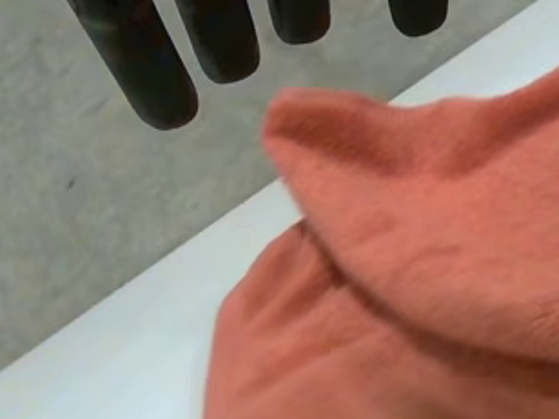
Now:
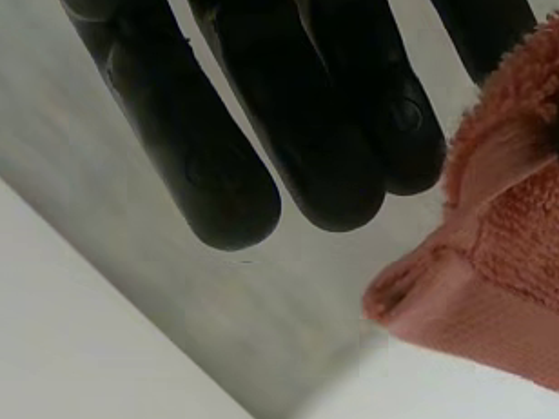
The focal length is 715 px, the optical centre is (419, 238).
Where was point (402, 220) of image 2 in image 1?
out of view
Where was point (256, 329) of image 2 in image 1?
out of view
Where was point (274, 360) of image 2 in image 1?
out of view
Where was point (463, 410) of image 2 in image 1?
out of view
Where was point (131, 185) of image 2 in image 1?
out of view
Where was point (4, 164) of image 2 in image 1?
out of view
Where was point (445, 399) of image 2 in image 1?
out of view
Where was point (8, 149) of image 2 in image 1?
out of view
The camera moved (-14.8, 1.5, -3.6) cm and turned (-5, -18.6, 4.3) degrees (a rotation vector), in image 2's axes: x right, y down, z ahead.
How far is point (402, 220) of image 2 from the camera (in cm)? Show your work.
In image 1: out of view, so can't triangulate
Depth by eye: about 72.1 cm
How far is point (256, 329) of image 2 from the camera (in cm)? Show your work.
In image 1: out of view, so can't triangulate
Depth by eye: about 72.0 cm
